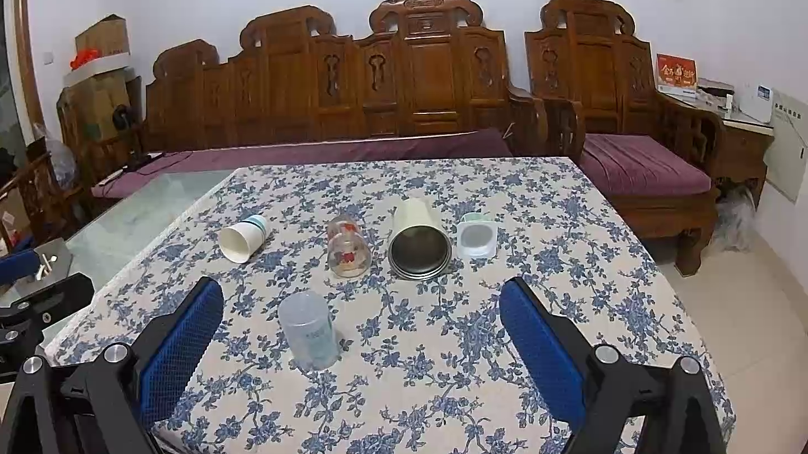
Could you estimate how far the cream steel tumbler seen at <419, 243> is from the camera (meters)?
~0.494 meters.
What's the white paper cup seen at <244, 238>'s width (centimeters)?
~6.3 centimeters.
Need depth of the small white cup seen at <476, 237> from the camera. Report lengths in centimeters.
~50.2 centimeters.
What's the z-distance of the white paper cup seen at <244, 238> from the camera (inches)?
~21.7 inches.
